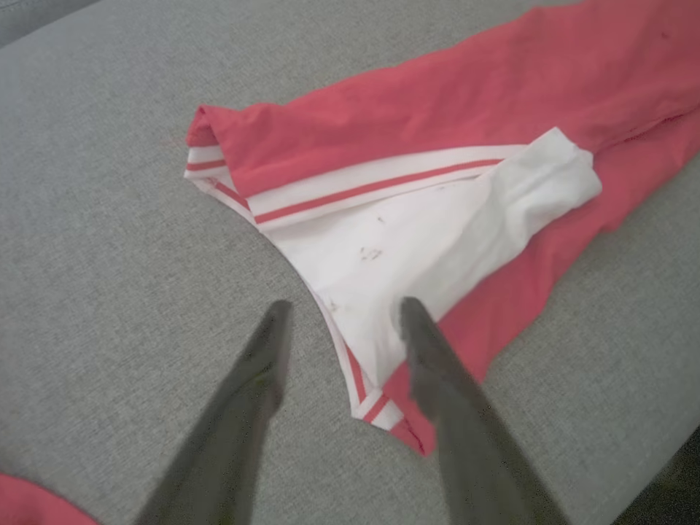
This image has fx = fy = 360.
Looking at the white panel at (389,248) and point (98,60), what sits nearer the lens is the white panel at (389,248).
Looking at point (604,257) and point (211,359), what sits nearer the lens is point (211,359).
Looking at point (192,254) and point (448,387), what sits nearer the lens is point (448,387).
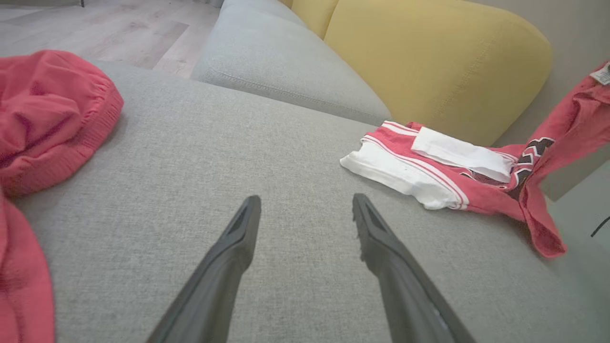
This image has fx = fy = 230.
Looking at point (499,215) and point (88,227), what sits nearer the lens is point (88,227).
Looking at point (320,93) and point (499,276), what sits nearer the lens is point (499,276).
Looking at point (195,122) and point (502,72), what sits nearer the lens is point (195,122).
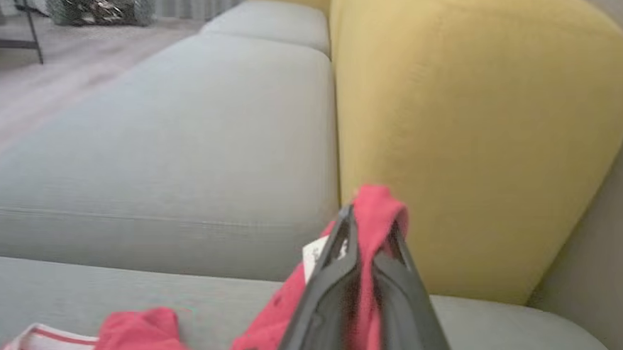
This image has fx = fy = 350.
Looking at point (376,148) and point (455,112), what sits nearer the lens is point (455,112).
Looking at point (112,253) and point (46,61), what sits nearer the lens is point (112,253).
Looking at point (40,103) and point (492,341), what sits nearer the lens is point (492,341).
